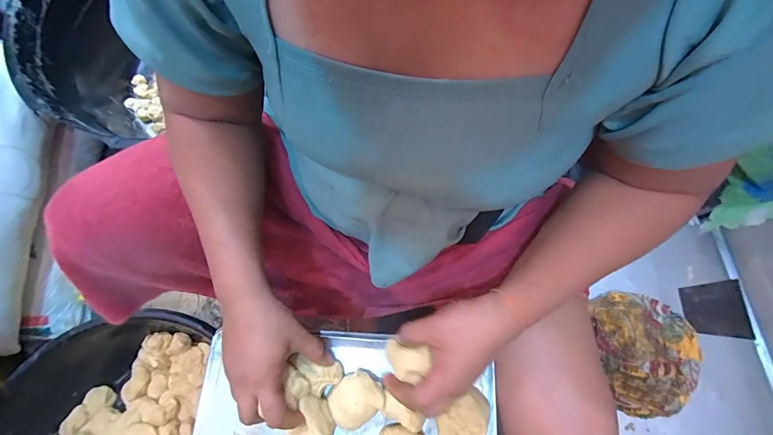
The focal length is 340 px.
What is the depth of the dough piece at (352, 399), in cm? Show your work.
Edge pixels: (337, 426), (380, 383)
Actual size ≈ 6.6 cm
Size in pixels = √((380 - 337)² + (426 - 383)²) = 61 px
Depth = focal length × actual size / size in pixels = 340 × 6.6 / 61 = 36.8 cm
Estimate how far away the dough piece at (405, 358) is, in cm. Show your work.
Edge pixels: (390, 338), (415, 384)
Actual size ≈ 5.0 cm
Size in pixels = √((415 - 390)² + (384 - 338)²) = 52 px
Depth = focal length × actual size / size in pixels = 340 × 5.0 / 52 = 32.7 cm
